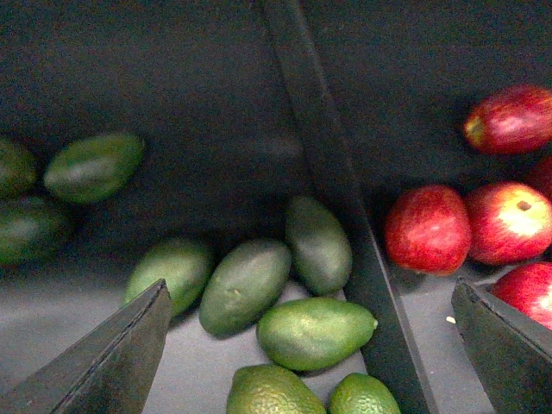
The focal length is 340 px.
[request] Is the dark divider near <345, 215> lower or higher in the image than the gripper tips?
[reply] higher
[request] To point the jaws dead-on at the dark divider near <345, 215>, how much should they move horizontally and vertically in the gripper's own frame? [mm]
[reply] right 57 millimeters, down 98 millimeters
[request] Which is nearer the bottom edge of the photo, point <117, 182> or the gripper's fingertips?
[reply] the gripper's fingertips
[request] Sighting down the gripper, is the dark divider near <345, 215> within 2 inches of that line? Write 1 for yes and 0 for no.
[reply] 0
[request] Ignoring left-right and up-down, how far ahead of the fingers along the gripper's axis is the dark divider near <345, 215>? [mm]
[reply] around 207 millimeters
